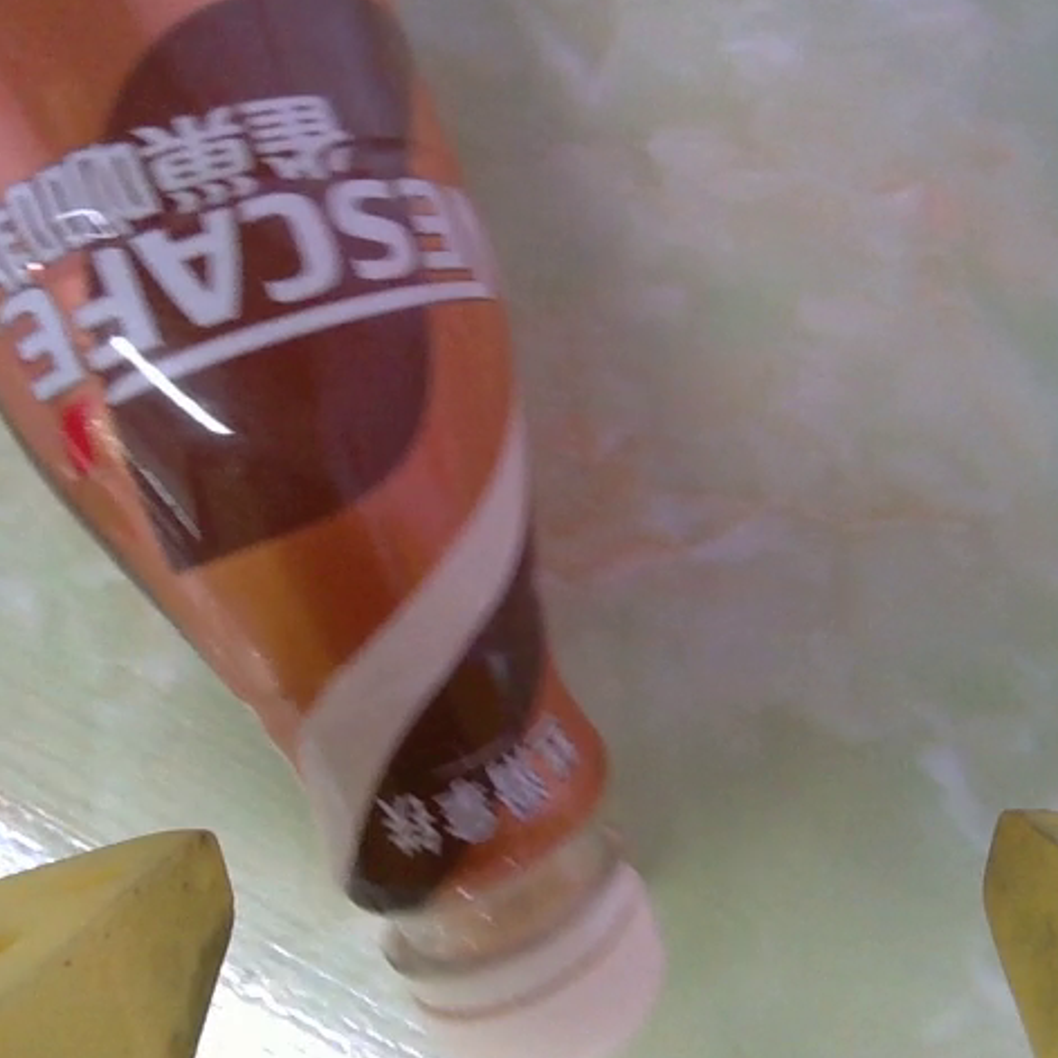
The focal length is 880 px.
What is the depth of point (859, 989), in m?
0.134
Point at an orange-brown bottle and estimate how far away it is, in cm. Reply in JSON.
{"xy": [293, 432], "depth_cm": 7.9}
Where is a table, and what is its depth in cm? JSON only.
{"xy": [944, 320], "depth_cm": 13.9}
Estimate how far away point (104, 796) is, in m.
0.130
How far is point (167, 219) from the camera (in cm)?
7.5
